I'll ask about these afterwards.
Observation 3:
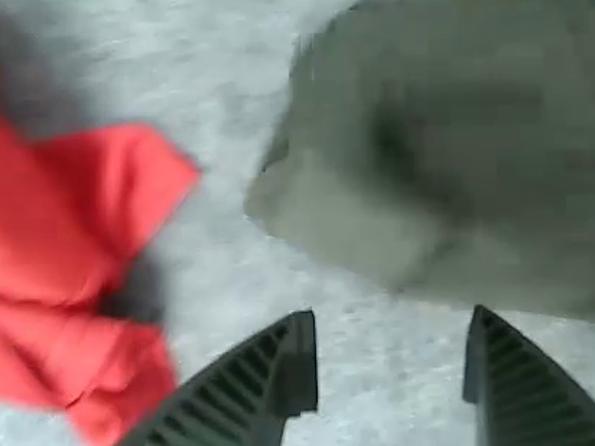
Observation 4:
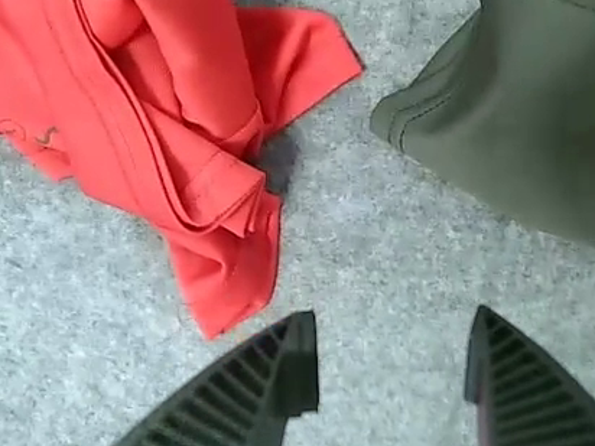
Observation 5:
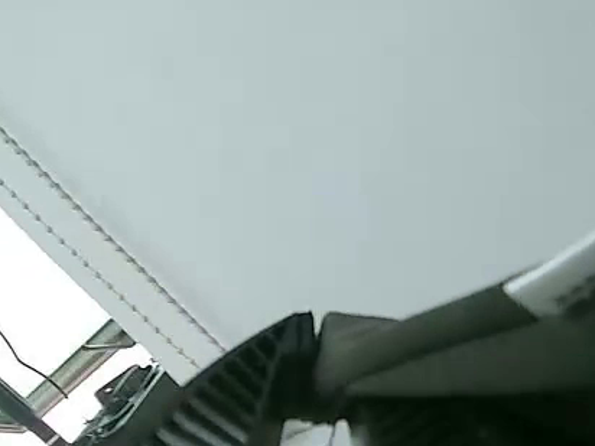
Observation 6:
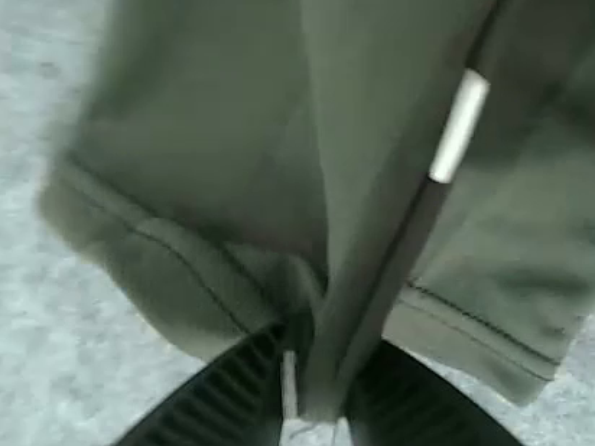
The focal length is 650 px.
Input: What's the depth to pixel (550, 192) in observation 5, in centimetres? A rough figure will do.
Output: approx. 50 centimetres
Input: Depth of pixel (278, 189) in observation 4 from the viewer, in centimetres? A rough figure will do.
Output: approx. 28 centimetres
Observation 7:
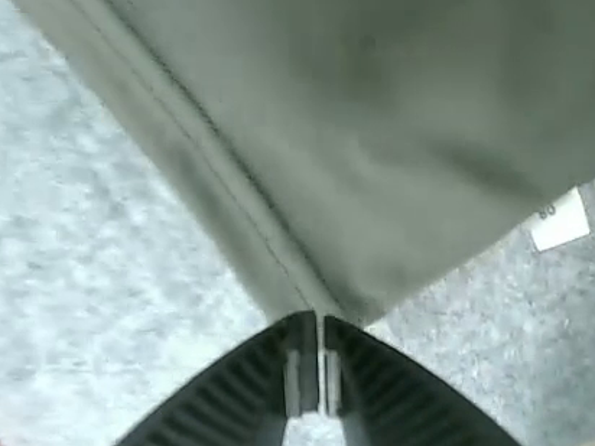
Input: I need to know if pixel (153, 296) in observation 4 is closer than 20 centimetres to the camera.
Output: no
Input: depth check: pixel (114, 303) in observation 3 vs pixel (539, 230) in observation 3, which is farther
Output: pixel (114, 303) in observation 3
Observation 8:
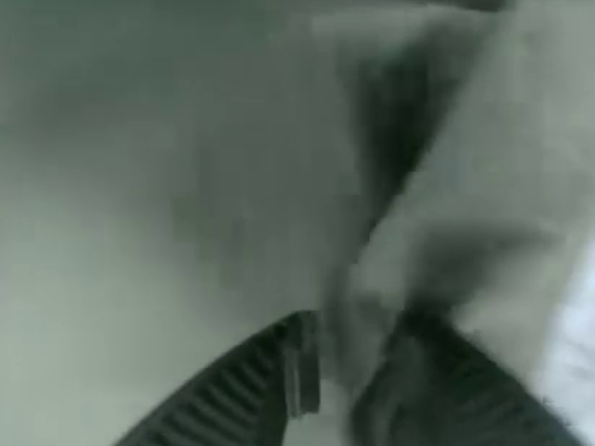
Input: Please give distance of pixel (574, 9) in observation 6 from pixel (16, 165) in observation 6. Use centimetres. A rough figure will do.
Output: approx. 17 centimetres
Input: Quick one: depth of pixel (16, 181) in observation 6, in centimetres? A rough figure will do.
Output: approx. 22 centimetres
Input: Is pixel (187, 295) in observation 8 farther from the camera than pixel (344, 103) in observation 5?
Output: no
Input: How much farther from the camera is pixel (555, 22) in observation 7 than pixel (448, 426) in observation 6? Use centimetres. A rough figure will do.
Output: 6 centimetres
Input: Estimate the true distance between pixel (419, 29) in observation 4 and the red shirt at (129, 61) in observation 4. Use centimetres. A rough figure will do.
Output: approx. 11 centimetres
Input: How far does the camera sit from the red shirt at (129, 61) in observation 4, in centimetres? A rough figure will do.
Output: approx. 24 centimetres
